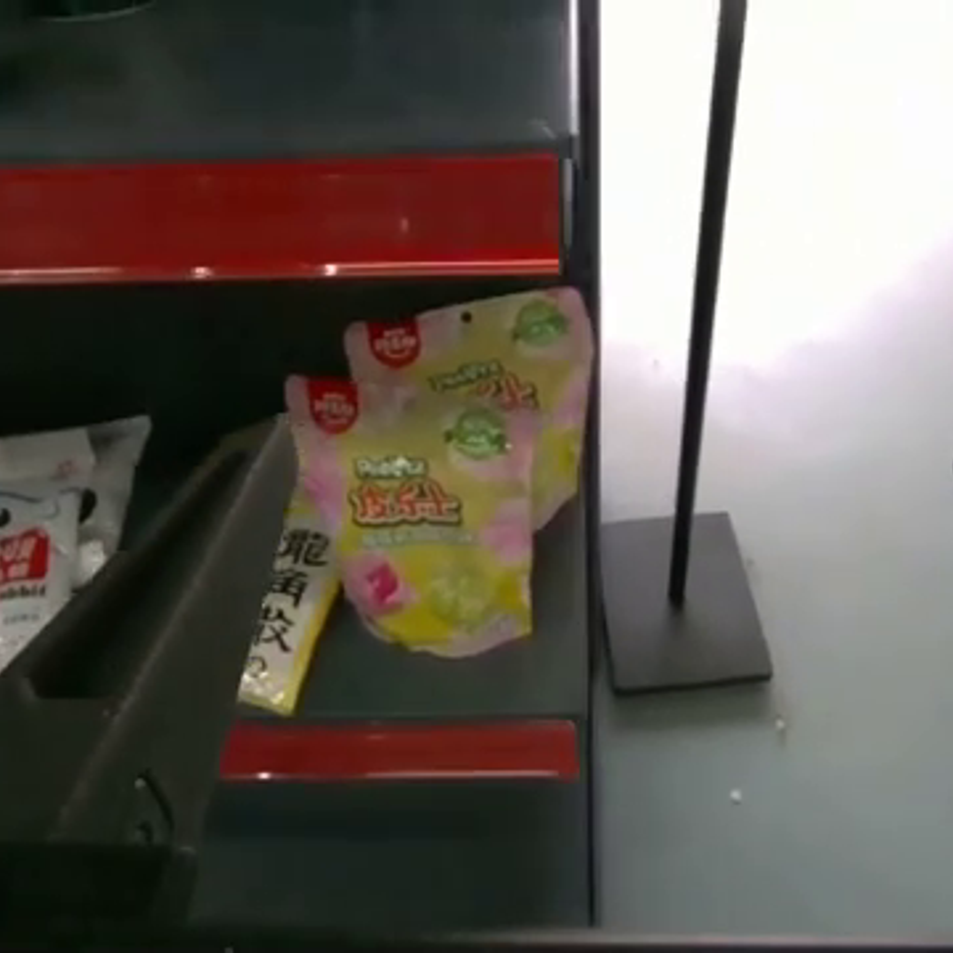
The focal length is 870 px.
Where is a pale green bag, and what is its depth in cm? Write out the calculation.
Position in the image: (440, 475)
Endpoints: (320, 514), (529, 520)
Size in the image = √((529 − 320)² + (520 − 514)²) = 209 px
Real size ≈ 14.7 cm
Depth = focal length × real size ÷ size in the image = 870 × 14.7 ÷ 209 = 61.2 cm
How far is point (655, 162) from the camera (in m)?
2.024
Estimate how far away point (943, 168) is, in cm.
203.5
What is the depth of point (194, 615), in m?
0.091
